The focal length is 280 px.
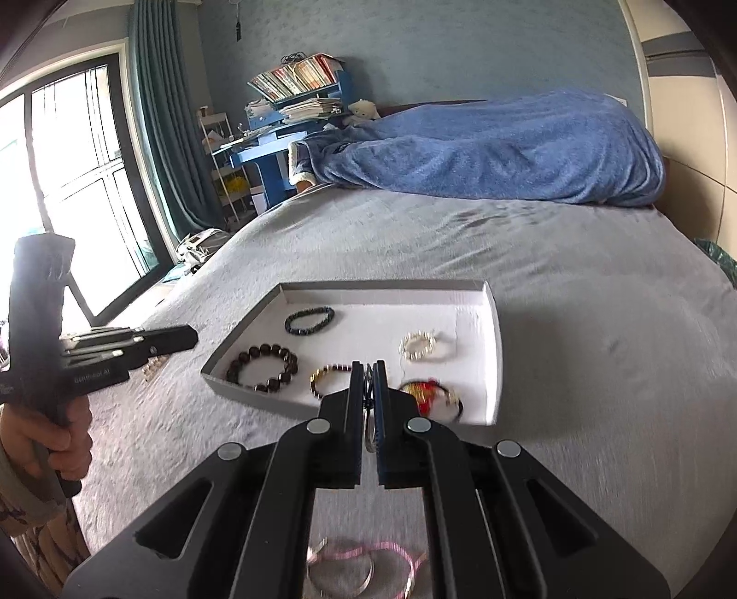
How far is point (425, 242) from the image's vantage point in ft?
1.72

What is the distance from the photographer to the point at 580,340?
0.25m

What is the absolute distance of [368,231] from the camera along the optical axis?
0.61 m

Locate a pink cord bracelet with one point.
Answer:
(368,559)

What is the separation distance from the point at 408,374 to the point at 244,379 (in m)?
0.18

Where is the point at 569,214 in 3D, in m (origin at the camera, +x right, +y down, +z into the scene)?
(0.527, -0.228, 0.568)

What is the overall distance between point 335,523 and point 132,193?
7.489ft

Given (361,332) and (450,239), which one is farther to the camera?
(450,239)

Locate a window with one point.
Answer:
(69, 184)

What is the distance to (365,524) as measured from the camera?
157mm

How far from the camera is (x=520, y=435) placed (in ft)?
0.62

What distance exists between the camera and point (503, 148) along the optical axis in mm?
741

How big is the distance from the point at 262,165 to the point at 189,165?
588 millimetres

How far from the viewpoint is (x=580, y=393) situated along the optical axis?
0.20m

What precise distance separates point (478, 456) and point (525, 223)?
614 millimetres

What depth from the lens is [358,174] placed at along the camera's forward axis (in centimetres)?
96.4

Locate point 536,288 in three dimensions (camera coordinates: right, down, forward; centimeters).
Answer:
(24.3, -2.0, 35.0)

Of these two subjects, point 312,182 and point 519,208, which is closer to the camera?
point 519,208

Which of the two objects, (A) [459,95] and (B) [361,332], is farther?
(A) [459,95]
